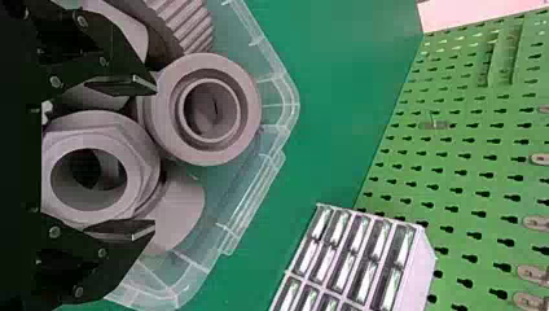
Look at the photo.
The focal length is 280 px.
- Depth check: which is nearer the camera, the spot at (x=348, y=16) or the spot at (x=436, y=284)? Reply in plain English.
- When the spot at (x=348, y=16) and the spot at (x=436, y=284) are compared by distance to the camera, the closer is the spot at (x=436, y=284).
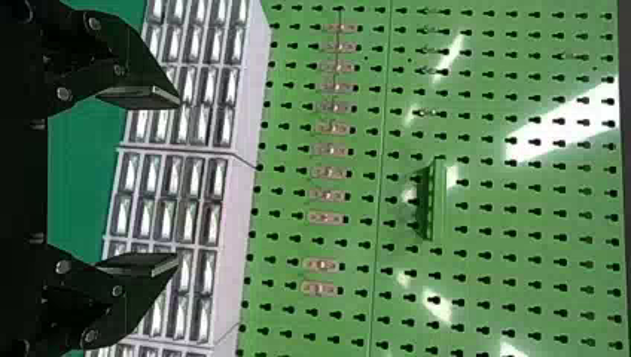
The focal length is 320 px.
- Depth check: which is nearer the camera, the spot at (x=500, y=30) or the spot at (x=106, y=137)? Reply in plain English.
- When the spot at (x=500, y=30) and the spot at (x=106, y=137) are compared by distance to the camera, the closer is the spot at (x=106, y=137).
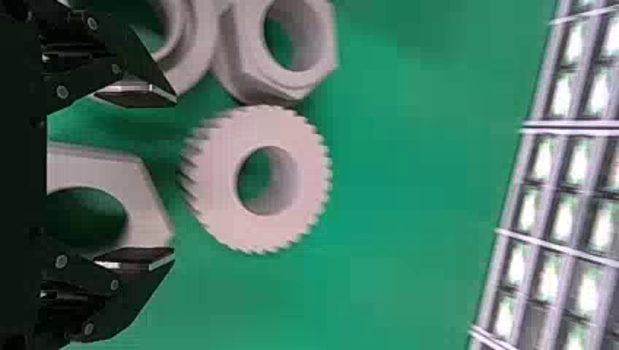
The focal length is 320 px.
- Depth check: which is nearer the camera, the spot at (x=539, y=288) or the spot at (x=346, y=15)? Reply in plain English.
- When the spot at (x=539, y=288) and the spot at (x=346, y=15) are compared by distance to the camera, the closer is the spot at (x=346, y=15).
